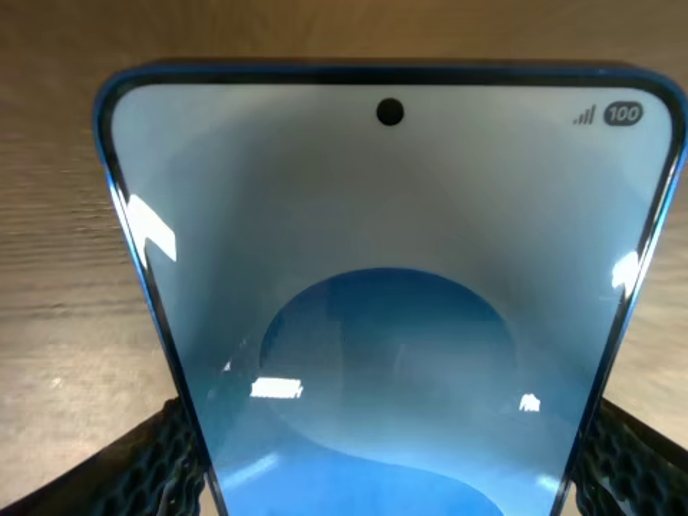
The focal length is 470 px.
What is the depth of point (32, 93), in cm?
14.4
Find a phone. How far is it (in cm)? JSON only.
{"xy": [390, 217], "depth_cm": 6.9}
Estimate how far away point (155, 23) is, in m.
0.14
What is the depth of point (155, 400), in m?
0.19
